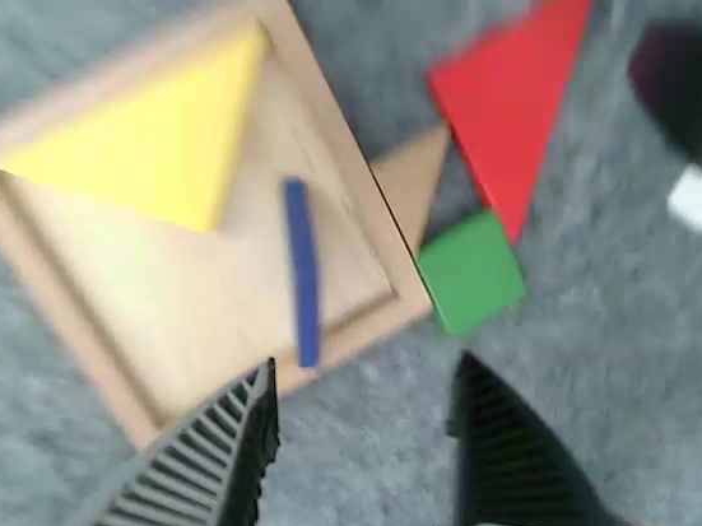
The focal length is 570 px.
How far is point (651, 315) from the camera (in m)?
0.23
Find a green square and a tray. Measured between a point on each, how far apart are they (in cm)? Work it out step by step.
Green square: at (469, 270), depth ≈ 21.8 cm
Tray: at (345, 158), depth ≈ 20.8 cm
Offset across the image ≈ 6.2 cm
Depth offset = 21.8 - 20.8 = 1.0 cm
Distance = √(offset across the image² + depth offset²) = √(6.2² + 1.0²) = 6.3 cm
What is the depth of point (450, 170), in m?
0.21
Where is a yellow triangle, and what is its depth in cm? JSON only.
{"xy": [154, 142], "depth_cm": 19.0}
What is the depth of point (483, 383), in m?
0.12
